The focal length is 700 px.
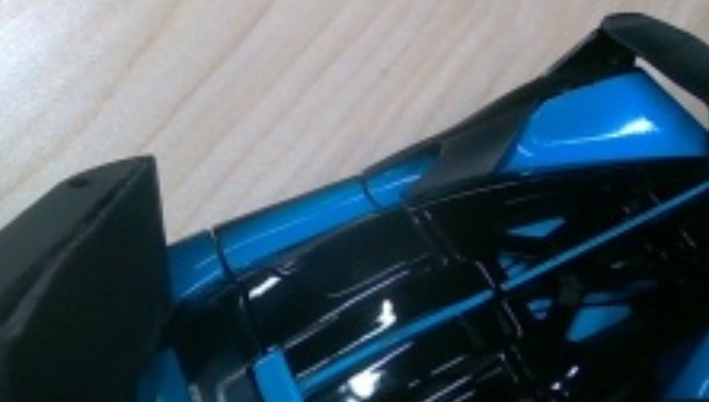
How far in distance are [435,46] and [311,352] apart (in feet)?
0.302

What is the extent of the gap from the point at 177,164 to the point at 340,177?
3.2 centimetres

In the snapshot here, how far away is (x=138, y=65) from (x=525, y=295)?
0.336 feet

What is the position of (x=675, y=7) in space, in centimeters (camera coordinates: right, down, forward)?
(7.9, -4.8, 16.3)

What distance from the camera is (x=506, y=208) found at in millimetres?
98

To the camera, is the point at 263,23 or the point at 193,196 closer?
the point at 193,196

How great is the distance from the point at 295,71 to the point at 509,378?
9.0cm

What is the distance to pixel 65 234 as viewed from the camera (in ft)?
0.235

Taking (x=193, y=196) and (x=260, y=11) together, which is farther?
(x=260, y=11)

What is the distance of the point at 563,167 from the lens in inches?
4.17

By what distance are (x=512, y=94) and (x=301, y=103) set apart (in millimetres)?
49

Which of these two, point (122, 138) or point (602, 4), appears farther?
point (602, 4)

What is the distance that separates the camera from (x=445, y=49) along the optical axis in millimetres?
155

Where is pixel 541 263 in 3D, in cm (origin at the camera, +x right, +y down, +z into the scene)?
(2.5, 0.8, 9.1)

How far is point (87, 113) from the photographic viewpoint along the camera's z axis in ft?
0.476

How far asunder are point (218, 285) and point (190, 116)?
0.214 ft

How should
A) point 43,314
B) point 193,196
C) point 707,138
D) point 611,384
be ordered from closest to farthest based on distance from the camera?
point 43,314 < point 611,384 < point 707,138 < point 193,196

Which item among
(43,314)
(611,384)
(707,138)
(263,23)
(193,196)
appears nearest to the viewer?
(43,314)

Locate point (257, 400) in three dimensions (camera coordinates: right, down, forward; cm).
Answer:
(-1.1, 2.3, 8.3)

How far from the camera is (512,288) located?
0.088m

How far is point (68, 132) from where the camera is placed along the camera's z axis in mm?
143

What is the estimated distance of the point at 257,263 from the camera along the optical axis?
99 millimetres

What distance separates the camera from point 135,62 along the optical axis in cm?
15.2
